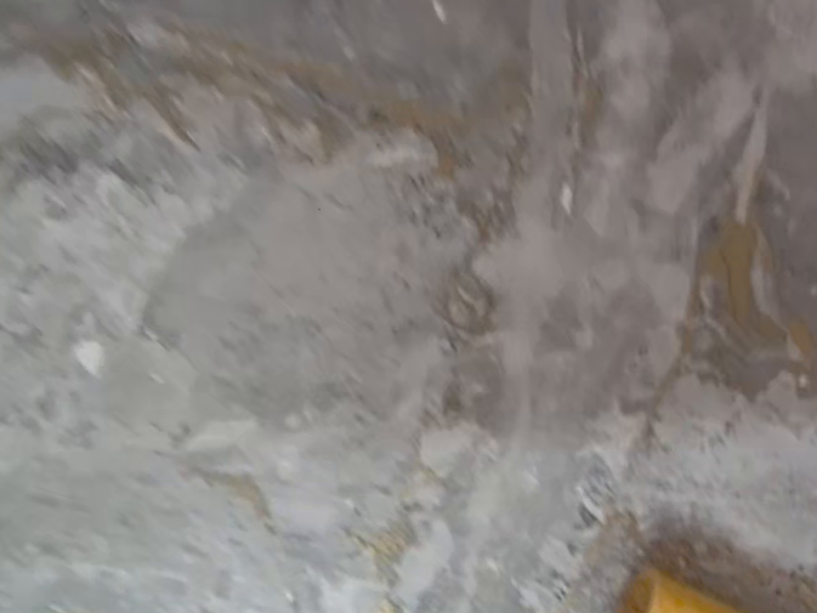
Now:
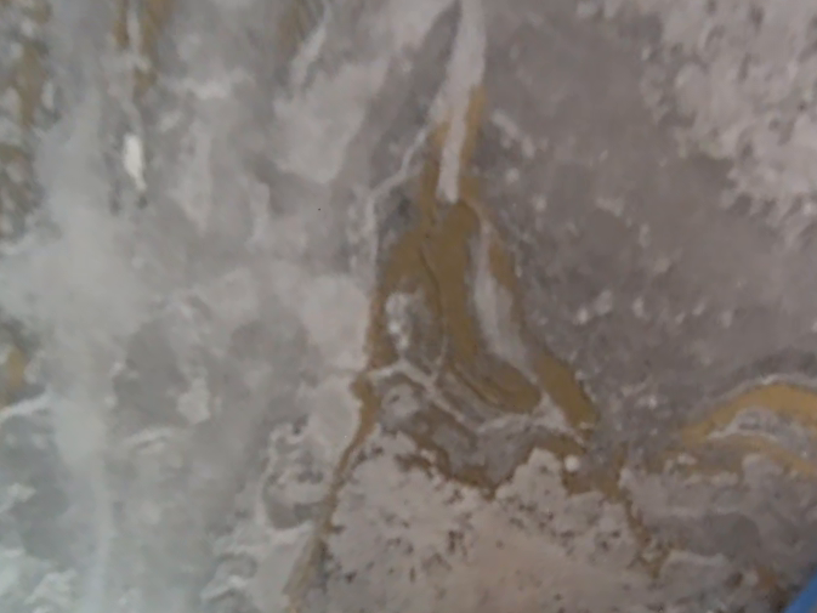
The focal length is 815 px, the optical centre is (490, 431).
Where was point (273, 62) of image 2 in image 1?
[648, 146]
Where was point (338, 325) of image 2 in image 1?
[671, 294]
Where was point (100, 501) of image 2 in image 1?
[524, 396]
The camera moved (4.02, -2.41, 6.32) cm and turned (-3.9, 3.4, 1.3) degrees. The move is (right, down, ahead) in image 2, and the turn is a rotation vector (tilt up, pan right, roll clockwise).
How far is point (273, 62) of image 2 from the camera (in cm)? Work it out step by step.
Match in image 1: (648, 146)
Lens distortion: small, but non-square pixels can throw off triangulation
Depth: about 8.1 cm
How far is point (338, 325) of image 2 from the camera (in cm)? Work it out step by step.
Match in image 1: (671, 294)
Lens distortion: small, but non-square pixels can throw off triangulation
Depth: about 8.8 cm
